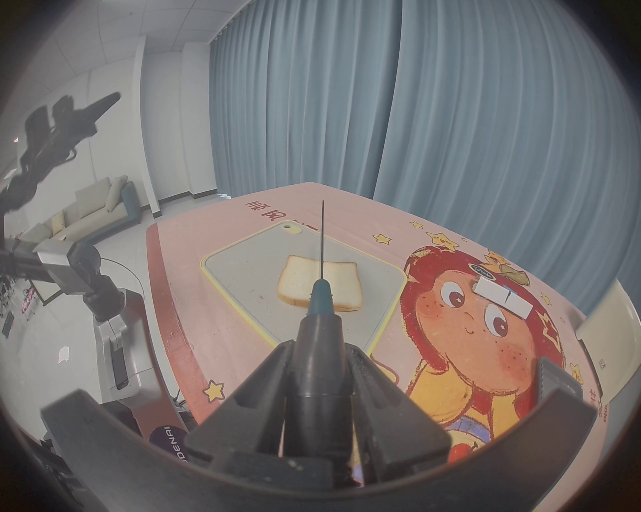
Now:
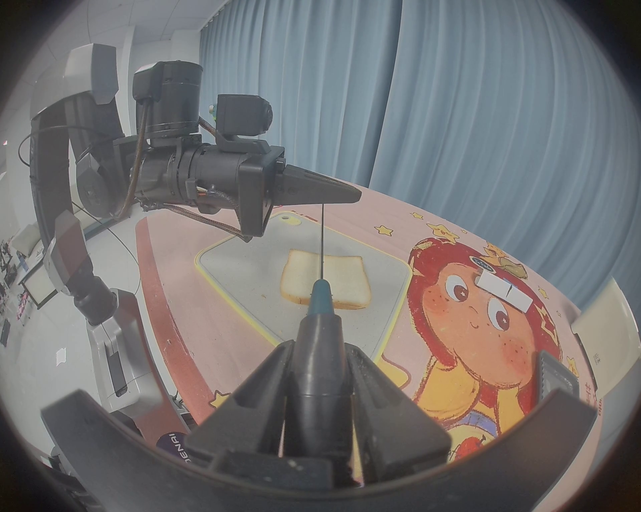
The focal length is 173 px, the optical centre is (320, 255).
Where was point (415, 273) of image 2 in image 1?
[410, 279]
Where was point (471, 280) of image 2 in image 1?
[468, 286]
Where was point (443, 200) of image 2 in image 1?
[446, 210]
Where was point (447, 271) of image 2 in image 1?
[443, 277]
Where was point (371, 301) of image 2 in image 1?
[362, 304]
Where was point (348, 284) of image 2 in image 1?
[341, 288]
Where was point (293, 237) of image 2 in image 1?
[293, 244]
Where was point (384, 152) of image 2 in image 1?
[387, 164]
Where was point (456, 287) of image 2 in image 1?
[452, 293]
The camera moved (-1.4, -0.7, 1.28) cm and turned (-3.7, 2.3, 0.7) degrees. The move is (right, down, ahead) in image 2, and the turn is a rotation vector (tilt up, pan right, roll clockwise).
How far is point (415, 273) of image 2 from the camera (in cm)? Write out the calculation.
Match in image 1: (410, 279)
Lens distortion: too large to triangulate
Depth by eye ~ 23.3 cm
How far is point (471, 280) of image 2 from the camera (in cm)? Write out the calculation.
Match in image 1: (468, 286)
Lens distortion: too large to triangulate
Depth by eye ~ 23.1 cm
